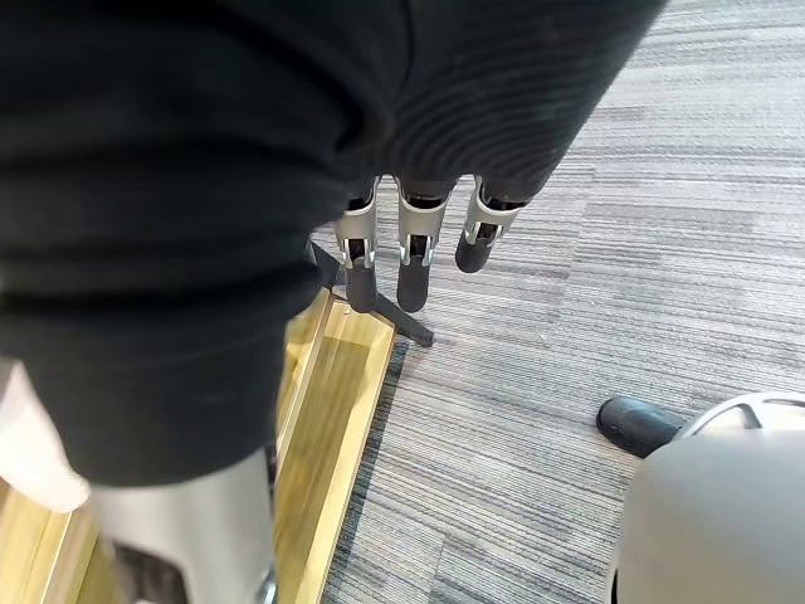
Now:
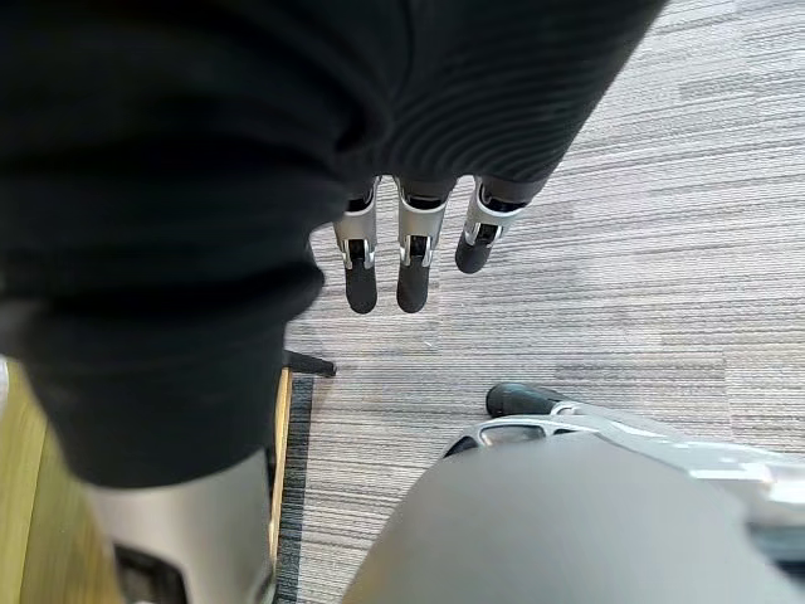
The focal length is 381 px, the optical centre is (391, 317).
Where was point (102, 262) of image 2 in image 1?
on the gripper
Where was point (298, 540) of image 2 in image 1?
[363, 498]
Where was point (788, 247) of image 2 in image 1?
out of view
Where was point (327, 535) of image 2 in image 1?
[392, 501]
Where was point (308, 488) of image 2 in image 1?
[382, 451]
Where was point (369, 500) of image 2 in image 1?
[442, 479]
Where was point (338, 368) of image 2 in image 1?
[437, 339]
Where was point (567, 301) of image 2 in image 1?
[725, 324]
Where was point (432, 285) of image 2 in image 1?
[559, 274]
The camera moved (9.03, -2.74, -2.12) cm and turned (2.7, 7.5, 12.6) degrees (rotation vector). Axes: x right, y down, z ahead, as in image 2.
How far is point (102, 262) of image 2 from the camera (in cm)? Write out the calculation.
Match in image 1: it moves with the camera, so can't triangulate
Estimated depth ~ 4.1 cm
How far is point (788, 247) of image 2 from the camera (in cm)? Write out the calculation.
Match in image 1: out of view, so can't triangulate
Estimated depth ~ 45.4 cm
